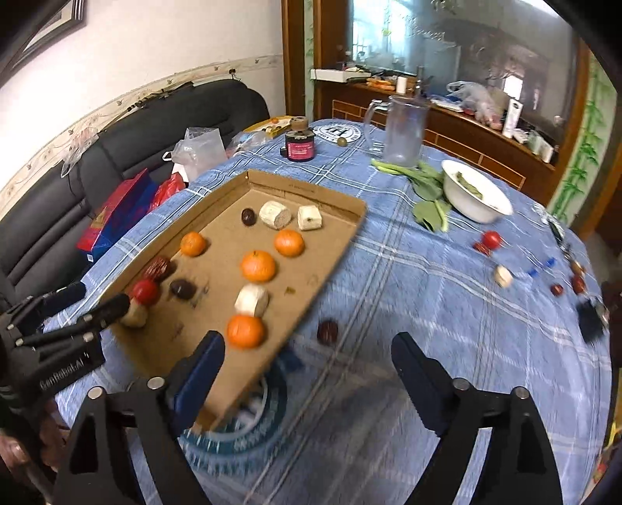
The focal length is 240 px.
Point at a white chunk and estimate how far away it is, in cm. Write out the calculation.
Location: (275, 214)
Edge pixels: (266, 224), (284, 205)
Size in pixels = √((284 - 266)² + (224 - 205)²) = 26 px
Actual size ≈ 3.3 cm
Depth = focal length × actual size / size in pixels = 240 × 3.3 / 26 = 30.5 cm
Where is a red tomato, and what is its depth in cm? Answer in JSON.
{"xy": [145, 290], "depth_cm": 22.4}
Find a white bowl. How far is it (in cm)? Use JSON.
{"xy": [486, 211], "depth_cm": 29.2}
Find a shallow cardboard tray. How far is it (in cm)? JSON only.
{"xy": [178, 325], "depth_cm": 22.1}
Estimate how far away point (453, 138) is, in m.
0.696
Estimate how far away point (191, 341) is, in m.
0.210
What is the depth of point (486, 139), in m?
0.603
